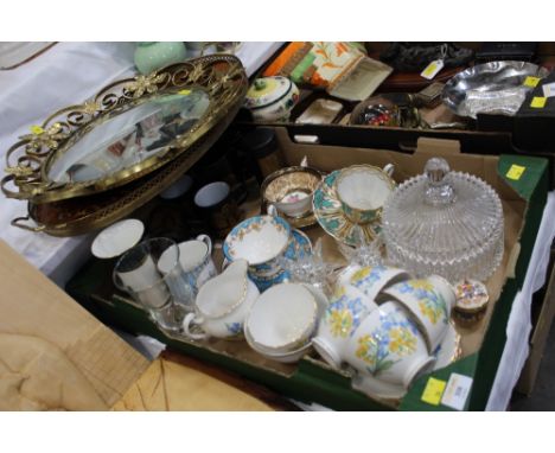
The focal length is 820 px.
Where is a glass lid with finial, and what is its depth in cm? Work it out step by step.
Location: (445, 224)
Edges: (387, 202), (502, 247)
Apparent size = √((502 − 387)² + (247 − 202)²) = 123 px
Real size ≈ 15.1 cm
Depth = focal length × real size ÷ apparent size = 820 × 15.1 ÷ 123 = 100.7 cm
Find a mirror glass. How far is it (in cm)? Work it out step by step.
Location: (129, 136)
Edges: (49, 178), (208, 96)
Apparent size = √((208 − 49)² + (178 − 96)²) = 179 px
Real size ≈ 25.3 cm
Depth = focal length × real size ÷ apparent size = 820 × 25.3 ÷ 179 = 115.9 cm
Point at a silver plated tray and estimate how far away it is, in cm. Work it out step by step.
Location: (490, 88)
Edges: (442, 100), (548, 72)
Apparent size = √((548 − 442)² + (100 − 72)²) = 110 px
Real size ≈ 17.5 cm
Depth = focal length × real size ÷ apparent size = 820 × 17.5 ÷ 110 = 130.5 cm
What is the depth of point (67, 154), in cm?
116.2
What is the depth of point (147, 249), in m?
1.099
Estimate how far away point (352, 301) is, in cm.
89.9
